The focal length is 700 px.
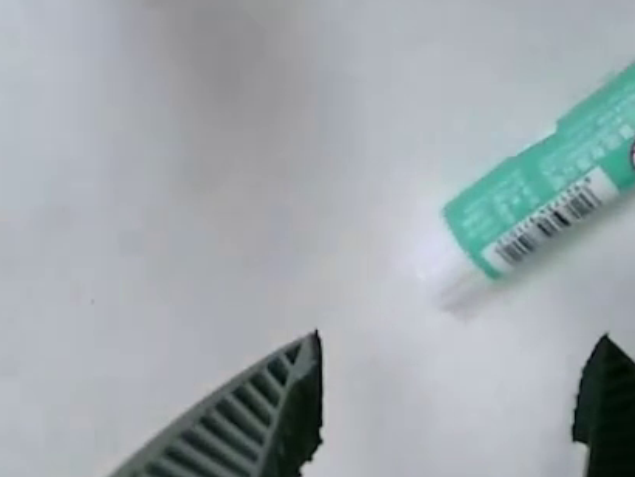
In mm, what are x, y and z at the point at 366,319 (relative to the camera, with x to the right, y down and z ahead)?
(12, 20, 170)

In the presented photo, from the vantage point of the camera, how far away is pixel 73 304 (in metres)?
0.18

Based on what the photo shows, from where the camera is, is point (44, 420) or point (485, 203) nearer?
point (485, 203)

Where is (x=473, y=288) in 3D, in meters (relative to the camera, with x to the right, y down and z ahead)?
(0.036, 0.012, 0.162)

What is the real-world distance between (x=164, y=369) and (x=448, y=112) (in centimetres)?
9.9

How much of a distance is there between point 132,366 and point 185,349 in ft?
0.05

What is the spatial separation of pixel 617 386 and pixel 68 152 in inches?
4.95

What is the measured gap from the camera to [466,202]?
0.15 metres

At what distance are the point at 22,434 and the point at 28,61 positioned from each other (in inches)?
4.22

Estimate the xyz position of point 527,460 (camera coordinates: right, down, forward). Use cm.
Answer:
(5.4, 5.7, 17.9)

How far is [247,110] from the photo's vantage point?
153 mm

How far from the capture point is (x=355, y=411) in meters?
0.18

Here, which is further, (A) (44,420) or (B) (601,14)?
(A) (44,420)

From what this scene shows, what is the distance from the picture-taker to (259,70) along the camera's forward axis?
149 mm

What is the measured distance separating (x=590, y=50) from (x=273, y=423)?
0.305ft

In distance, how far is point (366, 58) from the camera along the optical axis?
0.472ft

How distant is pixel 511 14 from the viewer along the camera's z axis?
135mm

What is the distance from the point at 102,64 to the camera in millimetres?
154

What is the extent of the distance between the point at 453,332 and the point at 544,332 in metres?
0.02

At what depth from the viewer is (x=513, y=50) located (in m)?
0.14
